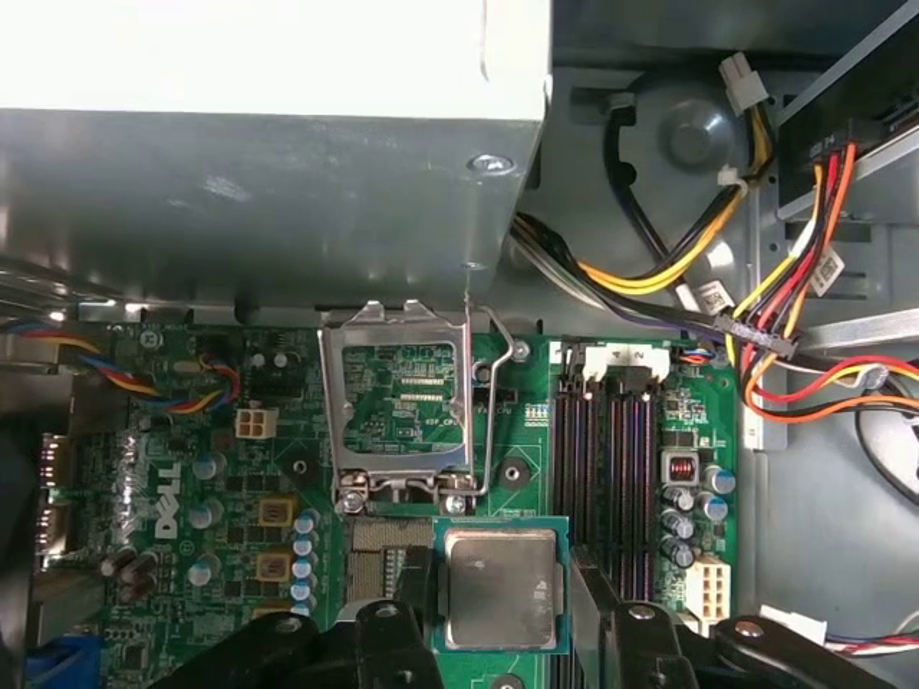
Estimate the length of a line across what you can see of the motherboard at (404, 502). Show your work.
True size ≈ 23.8 cm
Edges: (48, 506), (733, 499)
Size in pixels = √((733 − 48)² + (506 − 499)²) = 685 px
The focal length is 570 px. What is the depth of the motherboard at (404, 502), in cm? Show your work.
Depth = focal length × true size / size in pixels = 570 × 23.8 / 685 = 19.8 cm
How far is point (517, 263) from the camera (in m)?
0.216
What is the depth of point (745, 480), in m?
0.211
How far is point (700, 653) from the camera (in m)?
0.105
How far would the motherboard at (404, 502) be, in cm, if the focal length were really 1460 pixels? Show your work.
Depth = focal length × true size / size in pixels = 1460 × 23.8 / 685 = 50.7 cm
